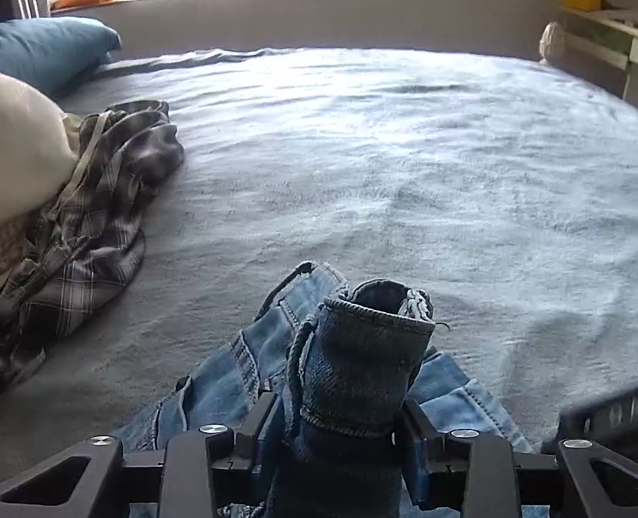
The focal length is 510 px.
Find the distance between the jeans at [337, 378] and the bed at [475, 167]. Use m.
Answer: 0.587 meters
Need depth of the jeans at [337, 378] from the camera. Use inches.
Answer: 4.8 inches
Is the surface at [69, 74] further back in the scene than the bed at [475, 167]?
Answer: yep
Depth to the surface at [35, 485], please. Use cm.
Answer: 7.2 centimeters
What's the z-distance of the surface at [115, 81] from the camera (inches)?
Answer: 41.0 inches
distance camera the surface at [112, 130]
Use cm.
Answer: 57.7 centimeters
